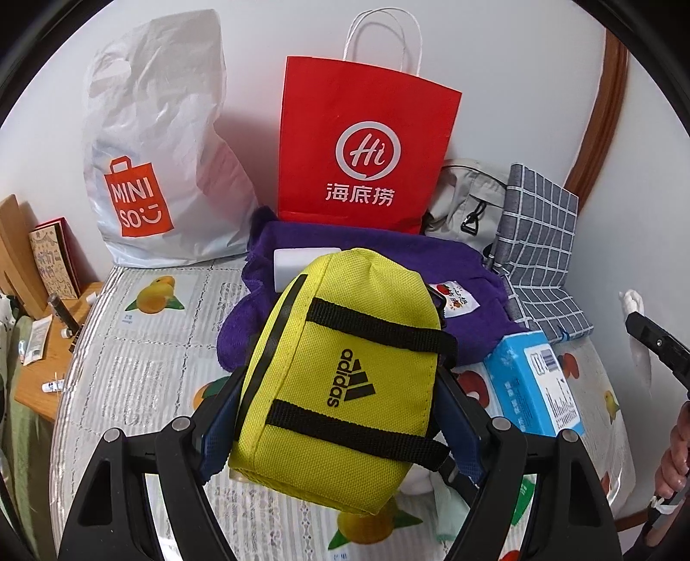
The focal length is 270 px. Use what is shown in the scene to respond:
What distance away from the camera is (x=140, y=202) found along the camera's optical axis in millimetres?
215

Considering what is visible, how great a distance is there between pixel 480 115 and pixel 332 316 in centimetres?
51.7

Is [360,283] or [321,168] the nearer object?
[360,283]

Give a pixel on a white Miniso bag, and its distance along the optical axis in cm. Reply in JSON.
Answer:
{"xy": [160, 164], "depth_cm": 19.2}

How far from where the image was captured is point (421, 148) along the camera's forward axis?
11.99 inches

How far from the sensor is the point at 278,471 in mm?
75

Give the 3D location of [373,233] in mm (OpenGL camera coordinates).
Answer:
(50, 101, -390)

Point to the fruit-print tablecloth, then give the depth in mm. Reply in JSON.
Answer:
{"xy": [142, 345], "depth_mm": 241}

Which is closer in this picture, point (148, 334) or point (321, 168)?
point (148, 334)

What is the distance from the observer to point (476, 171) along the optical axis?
0.348 meters

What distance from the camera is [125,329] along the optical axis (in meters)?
0.247

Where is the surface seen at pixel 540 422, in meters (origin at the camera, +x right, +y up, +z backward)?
(0.208, -0.128, -0.196)

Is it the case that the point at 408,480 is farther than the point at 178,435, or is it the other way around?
the point at 408,480

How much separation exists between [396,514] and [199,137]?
399mm

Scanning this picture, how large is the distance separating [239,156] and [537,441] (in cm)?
49.2

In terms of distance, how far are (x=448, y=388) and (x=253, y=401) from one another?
0.074 metres

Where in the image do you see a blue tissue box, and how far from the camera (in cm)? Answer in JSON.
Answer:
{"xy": [535, 380], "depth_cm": 22.7}

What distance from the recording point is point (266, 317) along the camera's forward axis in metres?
0.266

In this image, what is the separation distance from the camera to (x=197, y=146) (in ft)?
0.658

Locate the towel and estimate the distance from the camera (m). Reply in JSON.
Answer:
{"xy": [409, 249], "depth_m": 0.406}

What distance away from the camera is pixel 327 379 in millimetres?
96
